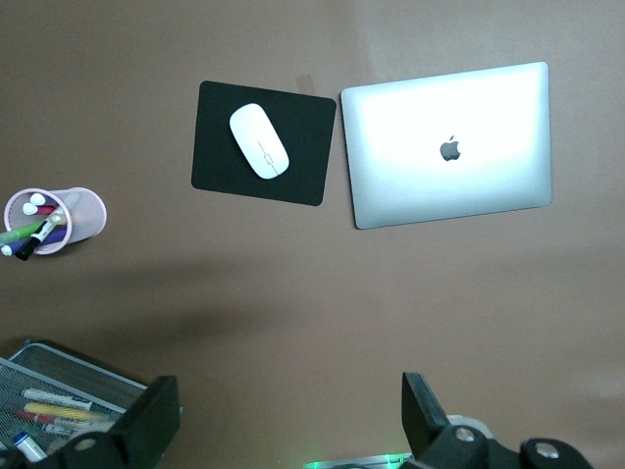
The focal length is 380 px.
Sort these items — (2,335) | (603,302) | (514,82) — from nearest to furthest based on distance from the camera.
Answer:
(514,82)
(603,302)
(2,335)

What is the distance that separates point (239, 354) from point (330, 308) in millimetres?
173

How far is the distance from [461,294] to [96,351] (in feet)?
2.040

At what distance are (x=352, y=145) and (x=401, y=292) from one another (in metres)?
0.246

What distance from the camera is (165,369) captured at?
64.9cm

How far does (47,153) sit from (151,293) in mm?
272

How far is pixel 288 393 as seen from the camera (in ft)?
2.131

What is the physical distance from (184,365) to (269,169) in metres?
0.364

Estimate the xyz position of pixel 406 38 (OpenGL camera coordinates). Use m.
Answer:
(0.137, 0.284, -0.550)

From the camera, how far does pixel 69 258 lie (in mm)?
622

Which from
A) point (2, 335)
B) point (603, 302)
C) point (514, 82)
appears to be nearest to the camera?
point (514, 82)

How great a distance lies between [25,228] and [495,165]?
68.0 centimetres

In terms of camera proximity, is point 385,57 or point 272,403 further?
point 272,403

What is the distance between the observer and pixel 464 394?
2.095 feet

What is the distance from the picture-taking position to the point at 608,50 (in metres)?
0.543

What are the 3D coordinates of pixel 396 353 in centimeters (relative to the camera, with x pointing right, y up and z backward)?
(14.1, -19.9, -63.1)

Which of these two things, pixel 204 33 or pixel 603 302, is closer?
pixel 204 33

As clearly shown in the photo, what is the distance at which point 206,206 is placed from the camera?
0.601 meters

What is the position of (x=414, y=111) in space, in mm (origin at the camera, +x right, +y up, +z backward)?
(150, 181, -559)

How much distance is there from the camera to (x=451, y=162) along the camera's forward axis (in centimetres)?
56.9

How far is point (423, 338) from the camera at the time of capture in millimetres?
625

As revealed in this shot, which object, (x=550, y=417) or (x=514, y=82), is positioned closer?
(x=514, y=82)

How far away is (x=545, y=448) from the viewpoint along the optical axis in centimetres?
9.4
